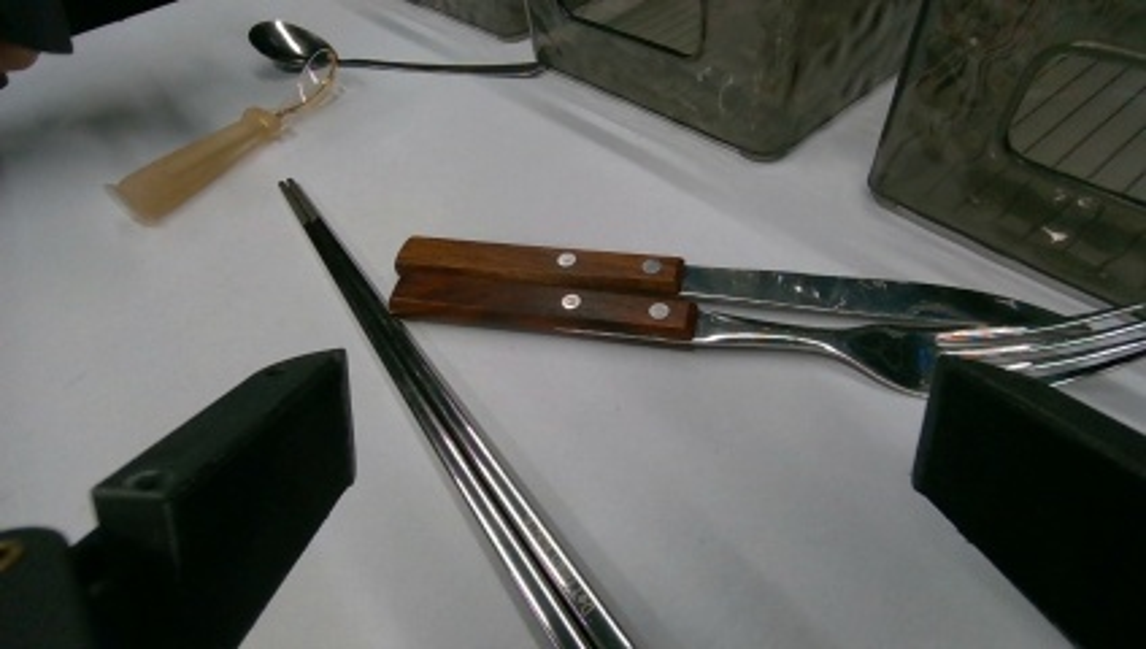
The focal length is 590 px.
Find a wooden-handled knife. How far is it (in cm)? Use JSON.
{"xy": [541, 263], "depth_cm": 18.9}
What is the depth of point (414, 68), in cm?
31.9
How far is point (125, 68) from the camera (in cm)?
38.3
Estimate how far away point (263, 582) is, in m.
0.069
